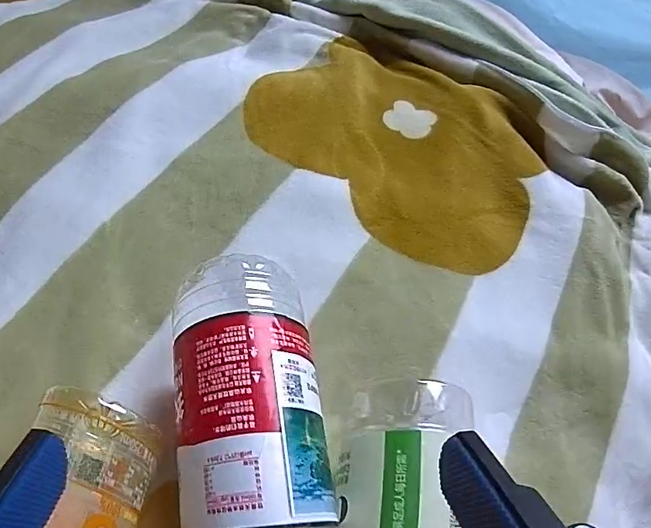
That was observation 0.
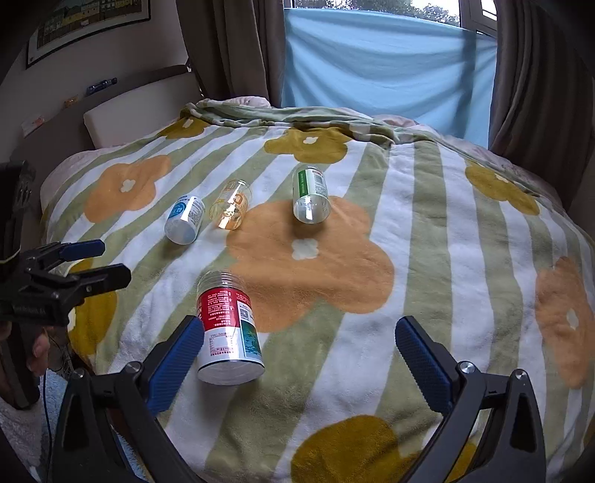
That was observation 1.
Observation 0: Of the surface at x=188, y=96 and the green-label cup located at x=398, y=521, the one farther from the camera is the surface at x=188, y=96.
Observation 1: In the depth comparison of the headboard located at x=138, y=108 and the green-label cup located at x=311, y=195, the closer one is the green-label cup.
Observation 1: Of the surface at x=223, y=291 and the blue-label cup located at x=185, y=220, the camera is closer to the surface at x=223, y=291.
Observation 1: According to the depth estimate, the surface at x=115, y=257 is 0.340 m from the camera.
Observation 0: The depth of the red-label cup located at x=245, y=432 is 0.164 m.
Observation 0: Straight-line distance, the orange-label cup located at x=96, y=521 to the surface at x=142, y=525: 0.048 m.
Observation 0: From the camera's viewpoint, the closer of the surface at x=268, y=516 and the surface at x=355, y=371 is the surface at x=268, y=516.
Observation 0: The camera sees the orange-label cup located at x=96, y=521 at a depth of 0.140 m.
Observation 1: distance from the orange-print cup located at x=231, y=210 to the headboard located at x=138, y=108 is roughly 0.923 m
